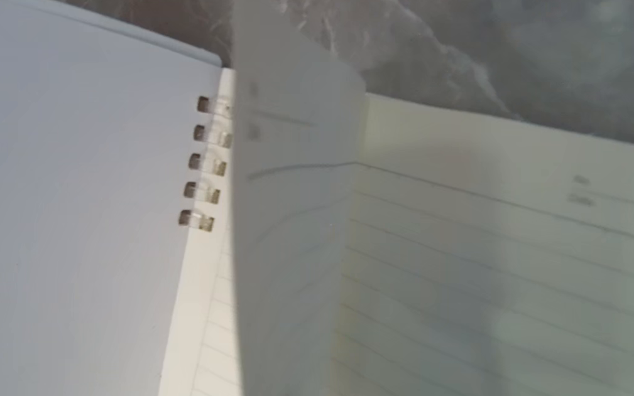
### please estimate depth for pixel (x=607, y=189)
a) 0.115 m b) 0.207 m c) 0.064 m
a) 0.115 m

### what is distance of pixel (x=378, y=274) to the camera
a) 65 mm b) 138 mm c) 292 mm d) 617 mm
b) 138 mm

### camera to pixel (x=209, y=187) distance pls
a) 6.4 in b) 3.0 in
a) 6.4 in

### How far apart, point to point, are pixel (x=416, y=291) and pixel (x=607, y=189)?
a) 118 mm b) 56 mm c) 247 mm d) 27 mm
b) 56 mm

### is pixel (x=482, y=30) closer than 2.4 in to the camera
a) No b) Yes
a) No

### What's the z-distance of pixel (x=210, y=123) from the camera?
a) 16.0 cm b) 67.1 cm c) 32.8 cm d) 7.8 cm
a) 16.0 cm

